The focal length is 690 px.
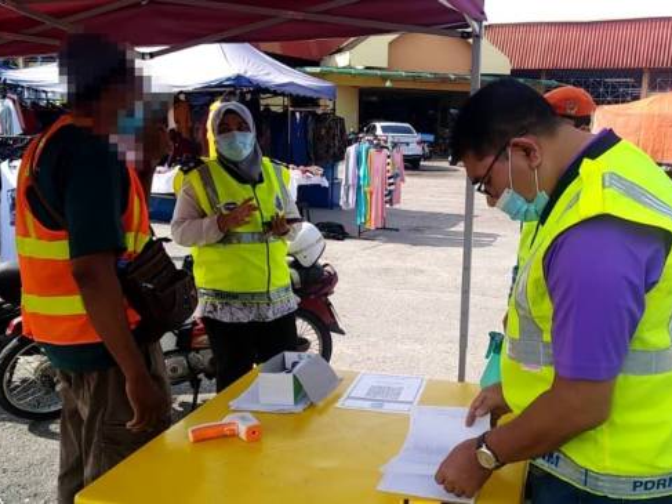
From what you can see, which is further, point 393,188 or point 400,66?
point 400,66

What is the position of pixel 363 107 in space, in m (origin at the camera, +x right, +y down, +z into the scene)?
(1.42, -7.45, 35.44)

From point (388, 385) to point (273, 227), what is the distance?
108 cm

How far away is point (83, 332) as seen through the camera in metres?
2.17

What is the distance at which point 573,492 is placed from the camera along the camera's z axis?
60.7 inches

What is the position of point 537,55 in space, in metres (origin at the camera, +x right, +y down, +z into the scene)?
(10.21, -9.93, 34.70)

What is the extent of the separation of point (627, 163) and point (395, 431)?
1167 mm

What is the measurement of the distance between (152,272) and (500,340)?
1.20 m

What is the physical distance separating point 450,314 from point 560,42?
1236 inches

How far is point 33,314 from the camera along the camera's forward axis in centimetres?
222

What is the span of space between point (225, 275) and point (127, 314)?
1202 millimetres

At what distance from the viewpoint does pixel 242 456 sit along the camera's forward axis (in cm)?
199

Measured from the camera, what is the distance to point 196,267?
11.3ft

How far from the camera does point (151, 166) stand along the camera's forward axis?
243cm

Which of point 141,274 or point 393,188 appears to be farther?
point 393,188

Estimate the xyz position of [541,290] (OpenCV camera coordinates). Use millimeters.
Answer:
(429, 81, 1428)

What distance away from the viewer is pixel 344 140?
13.7m

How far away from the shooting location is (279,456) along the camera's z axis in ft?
6.56

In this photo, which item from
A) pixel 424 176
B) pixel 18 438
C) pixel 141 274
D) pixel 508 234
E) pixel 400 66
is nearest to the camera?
pixel 141 274

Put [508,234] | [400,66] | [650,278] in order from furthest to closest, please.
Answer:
[400,66] > [508,234] > [650,278]

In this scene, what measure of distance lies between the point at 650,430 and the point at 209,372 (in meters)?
3.32

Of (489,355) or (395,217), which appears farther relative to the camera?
(395,217)

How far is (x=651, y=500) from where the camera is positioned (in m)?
1.49
